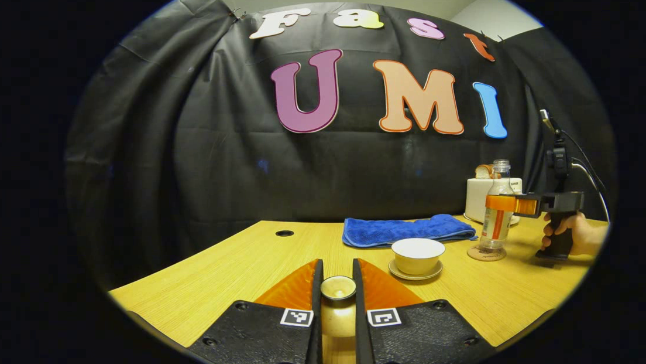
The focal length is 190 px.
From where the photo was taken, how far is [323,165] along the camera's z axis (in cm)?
60.9

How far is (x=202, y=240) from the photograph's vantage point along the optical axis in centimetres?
56.0

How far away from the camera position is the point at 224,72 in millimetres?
559

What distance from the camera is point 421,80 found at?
1.643ft

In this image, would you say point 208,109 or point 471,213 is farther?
point 208,109

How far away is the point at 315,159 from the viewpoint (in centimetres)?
61.1

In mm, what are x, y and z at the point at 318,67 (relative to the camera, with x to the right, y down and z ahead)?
(-21, -391, 466)

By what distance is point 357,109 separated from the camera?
21.77 inches

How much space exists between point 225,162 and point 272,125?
22.3 centimetres

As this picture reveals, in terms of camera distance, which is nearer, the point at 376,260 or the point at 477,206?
the point at 376,260

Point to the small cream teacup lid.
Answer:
(339,288)

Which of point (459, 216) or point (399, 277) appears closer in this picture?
point (399, 277)

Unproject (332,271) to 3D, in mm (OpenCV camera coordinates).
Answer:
(13, 174, 288)

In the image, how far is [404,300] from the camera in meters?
0.077

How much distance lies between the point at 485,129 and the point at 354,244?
0.675m

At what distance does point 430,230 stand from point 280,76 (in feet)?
2.341

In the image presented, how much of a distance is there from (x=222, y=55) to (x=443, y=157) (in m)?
1.000

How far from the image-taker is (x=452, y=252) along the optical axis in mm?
294
